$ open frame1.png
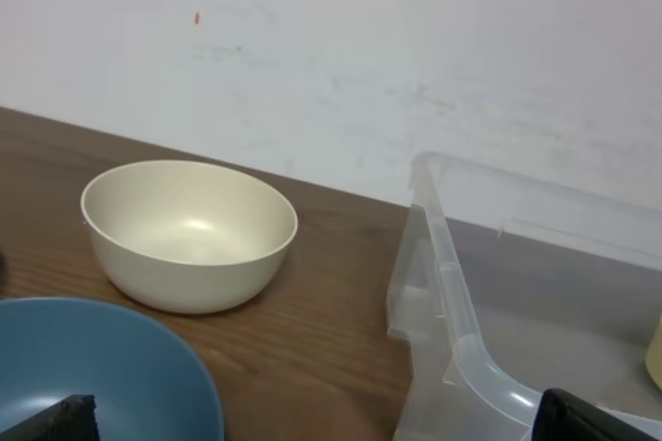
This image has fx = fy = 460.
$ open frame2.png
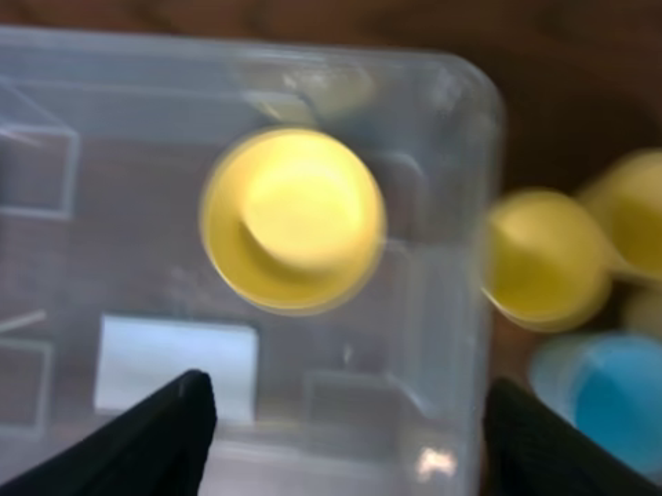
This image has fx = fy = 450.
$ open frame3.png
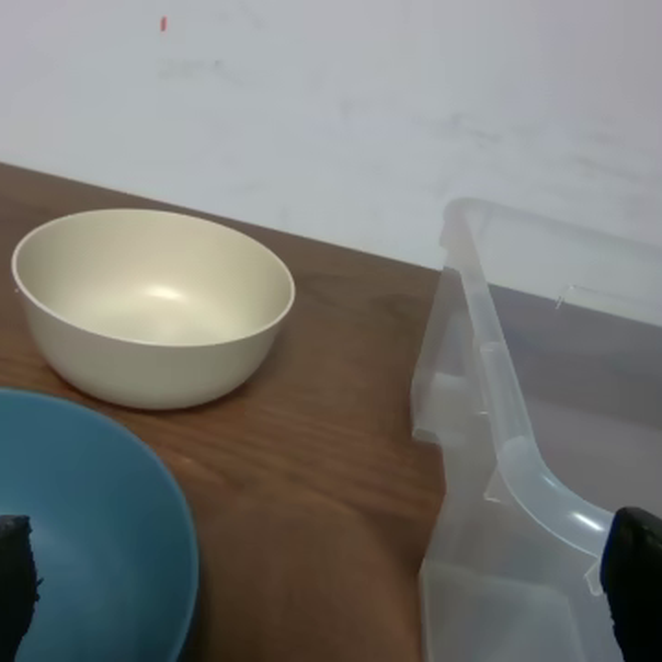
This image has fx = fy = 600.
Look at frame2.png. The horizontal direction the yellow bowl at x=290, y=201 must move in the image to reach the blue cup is right.
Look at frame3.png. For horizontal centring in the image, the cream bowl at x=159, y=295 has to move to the right.
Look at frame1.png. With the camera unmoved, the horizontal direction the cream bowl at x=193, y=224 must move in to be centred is right.
